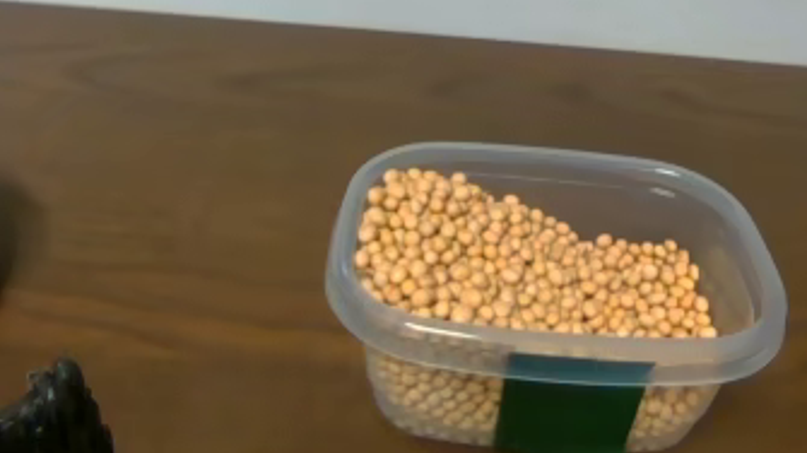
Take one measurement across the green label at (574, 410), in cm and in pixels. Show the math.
Physical span ≈ 4.7 cm
Edges: (501, 398), (634, 420)
Span in the image = √((634 − 501)² + (420 − 398)²) = 135 px
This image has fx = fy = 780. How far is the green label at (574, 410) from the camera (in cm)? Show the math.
Distance from the camera = focal length × physical span / span in the image = 780 × 4.7 / 135 = 27.2 cm
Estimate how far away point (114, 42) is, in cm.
55.7
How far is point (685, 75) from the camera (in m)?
0.591
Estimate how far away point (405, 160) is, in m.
0.323
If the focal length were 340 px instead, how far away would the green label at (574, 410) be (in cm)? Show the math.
Distance from the camera = focal length × physical span / span in the image = 340 × 4.7 / 135 = 11.8 cm
